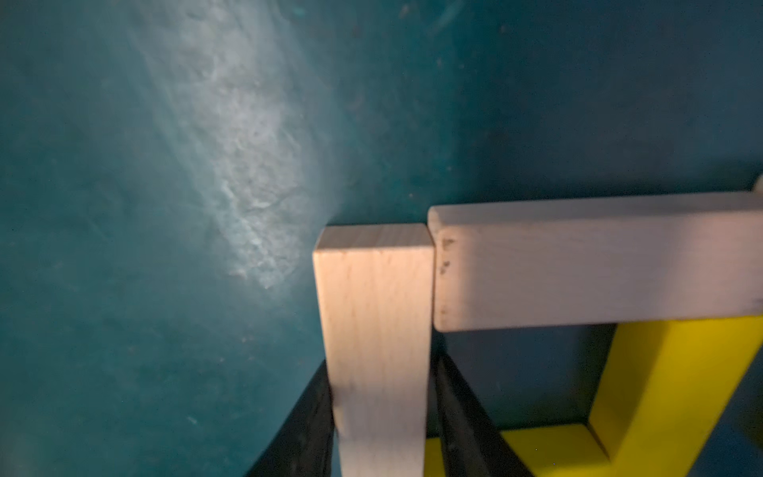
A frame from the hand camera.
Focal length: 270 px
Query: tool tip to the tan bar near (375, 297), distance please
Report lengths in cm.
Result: 4.4 centimeters.
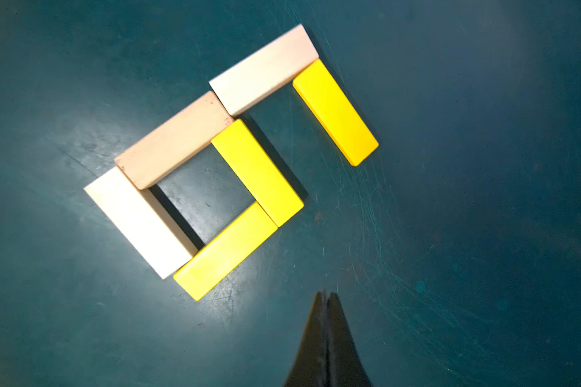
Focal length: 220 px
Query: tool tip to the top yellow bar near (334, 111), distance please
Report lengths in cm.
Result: 15.7 centimeters.
